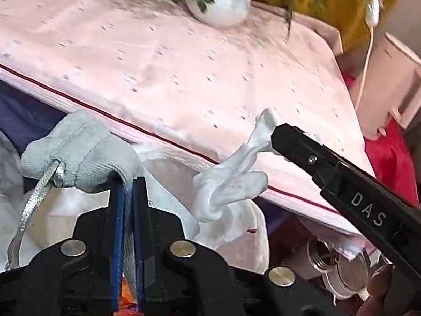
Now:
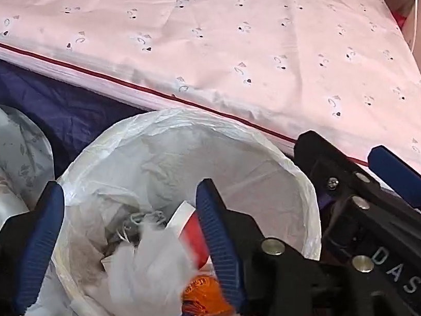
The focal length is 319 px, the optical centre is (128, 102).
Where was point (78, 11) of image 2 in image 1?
[71, 44]
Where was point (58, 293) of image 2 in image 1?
hidden
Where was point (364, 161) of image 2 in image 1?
[306, 199]
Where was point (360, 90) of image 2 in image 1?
hidden
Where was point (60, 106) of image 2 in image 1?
[30, 126]
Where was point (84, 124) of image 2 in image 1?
hidden
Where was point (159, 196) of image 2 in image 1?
hidden
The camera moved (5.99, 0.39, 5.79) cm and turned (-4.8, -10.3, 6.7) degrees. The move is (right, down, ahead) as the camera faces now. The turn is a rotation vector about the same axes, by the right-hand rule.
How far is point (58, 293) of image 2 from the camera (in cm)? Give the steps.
In image 1: hidden, so can't triangulate
Depth by eye: about 21.5 cm
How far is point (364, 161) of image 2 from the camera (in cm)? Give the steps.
In image 1: (306, 199)
Lens distortion: too large to triangulate
Depth by eye: about 27.8 cm
